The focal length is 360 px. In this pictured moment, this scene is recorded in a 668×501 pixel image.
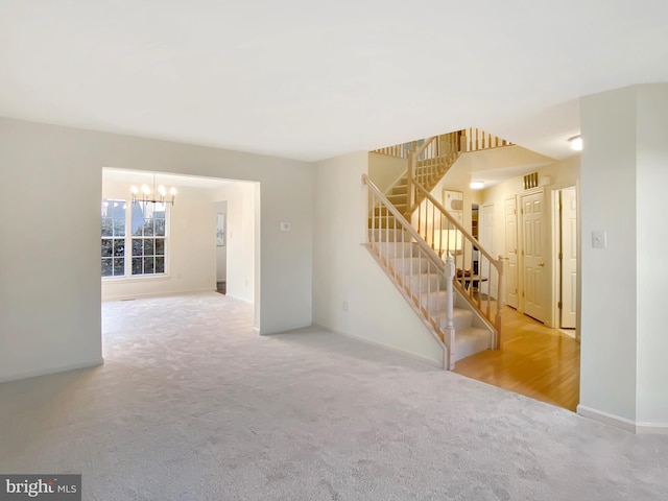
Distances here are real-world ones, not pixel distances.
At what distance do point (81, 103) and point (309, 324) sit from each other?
385 cm

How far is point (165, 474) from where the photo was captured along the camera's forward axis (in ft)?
6.75

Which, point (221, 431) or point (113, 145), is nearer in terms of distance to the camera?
point (221, 431)

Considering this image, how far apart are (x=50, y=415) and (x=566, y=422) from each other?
3892 millimetres

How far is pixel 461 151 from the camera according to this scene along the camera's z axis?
648 centimetres

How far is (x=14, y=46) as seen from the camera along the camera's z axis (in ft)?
6.70

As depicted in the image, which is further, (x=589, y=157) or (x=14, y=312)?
(x=14, y=312)

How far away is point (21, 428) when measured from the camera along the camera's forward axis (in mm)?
2545

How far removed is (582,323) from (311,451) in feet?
7.44

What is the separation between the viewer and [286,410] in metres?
2.84

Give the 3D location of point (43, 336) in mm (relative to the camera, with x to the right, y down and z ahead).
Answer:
(-2852, 845, 3518)

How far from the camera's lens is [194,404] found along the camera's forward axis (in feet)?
9.63

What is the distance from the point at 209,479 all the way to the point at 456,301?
3.82 meters

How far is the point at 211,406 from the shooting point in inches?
114

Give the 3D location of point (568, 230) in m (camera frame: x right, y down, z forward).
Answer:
(3.45, -0.30, 5.27)

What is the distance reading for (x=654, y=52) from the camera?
2084 mm

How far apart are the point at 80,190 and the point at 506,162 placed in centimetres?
587

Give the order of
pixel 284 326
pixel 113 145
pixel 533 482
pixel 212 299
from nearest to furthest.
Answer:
pixel 533 482 < pixel 113 145 < pixel 284 326 < pixel 212 299

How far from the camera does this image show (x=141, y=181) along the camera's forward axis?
773cm

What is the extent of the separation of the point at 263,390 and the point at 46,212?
2.75 metres

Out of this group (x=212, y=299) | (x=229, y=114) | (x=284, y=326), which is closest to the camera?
(x=229, y=114)

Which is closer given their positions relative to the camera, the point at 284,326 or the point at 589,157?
the point at 589,157

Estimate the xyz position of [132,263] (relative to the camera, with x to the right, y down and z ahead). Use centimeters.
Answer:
(-454, 29, 805)
